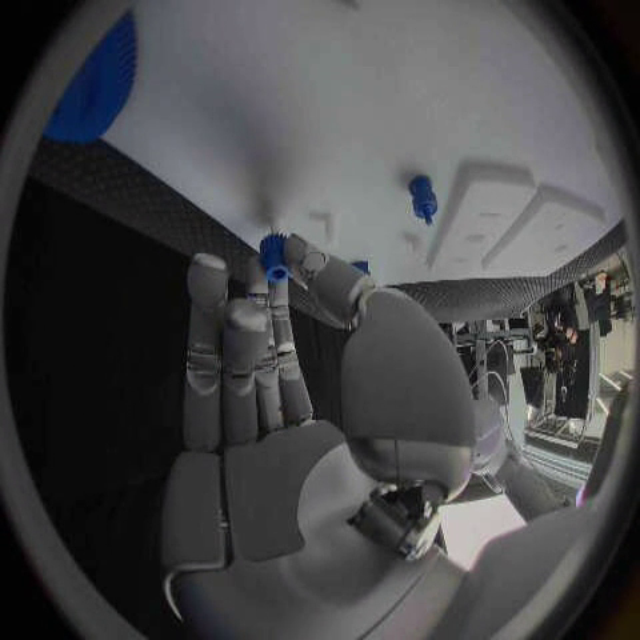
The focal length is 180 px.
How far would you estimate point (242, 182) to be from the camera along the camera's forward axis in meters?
0.088

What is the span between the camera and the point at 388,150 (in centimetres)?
6.8

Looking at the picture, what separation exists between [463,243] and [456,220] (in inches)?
1.51

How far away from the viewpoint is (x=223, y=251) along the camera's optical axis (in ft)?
0.546

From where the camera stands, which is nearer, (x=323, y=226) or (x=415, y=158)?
(x=415, y=158)

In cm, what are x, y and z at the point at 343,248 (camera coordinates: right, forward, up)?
(2.7, 16.1, 5.3)

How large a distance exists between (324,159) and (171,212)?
117 mm

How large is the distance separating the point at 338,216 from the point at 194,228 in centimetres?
11.9

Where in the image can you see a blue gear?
(95, 82)

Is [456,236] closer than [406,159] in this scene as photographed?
No

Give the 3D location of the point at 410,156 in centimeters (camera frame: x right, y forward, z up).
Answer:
(4.8, 6.9, 6.6)

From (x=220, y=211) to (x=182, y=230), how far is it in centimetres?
5.1

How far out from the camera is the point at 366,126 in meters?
0.059

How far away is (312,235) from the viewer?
0.143 meters

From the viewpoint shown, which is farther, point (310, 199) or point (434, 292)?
point (434, 292)

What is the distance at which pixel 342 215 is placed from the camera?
0.118 m

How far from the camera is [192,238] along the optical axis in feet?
0.452

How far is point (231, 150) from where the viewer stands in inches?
2.68
